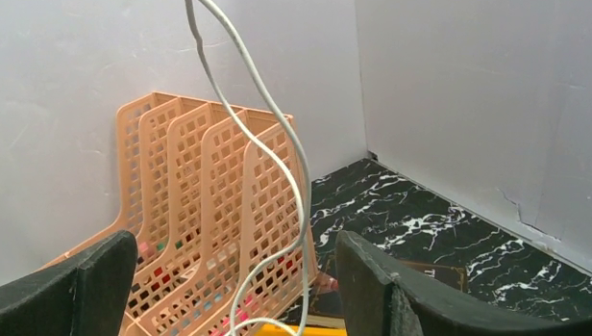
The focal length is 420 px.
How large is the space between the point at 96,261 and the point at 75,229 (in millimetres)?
716

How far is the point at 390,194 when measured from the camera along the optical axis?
32.38 inches

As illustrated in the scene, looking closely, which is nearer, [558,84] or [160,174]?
[558,84]

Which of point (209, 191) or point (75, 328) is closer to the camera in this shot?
point (75, 328)

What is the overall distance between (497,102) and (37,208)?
0.770 m

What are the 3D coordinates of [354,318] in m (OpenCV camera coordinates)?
(0.017, 0.045, 0.124)

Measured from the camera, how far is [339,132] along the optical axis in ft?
3.093

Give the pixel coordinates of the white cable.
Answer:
[283,157]

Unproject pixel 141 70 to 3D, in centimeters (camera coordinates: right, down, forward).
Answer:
(-26.1, -16.4, 68.9)

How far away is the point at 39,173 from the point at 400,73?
0.670 metres

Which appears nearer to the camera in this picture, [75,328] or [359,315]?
[75,328]

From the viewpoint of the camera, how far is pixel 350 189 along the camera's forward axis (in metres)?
0.860

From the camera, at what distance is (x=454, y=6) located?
0.670 metres

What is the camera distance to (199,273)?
0.569 m

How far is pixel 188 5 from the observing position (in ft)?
2.258

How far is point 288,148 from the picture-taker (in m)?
0.533

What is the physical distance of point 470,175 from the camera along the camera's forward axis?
0.758 meters

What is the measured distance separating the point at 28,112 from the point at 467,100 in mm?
704
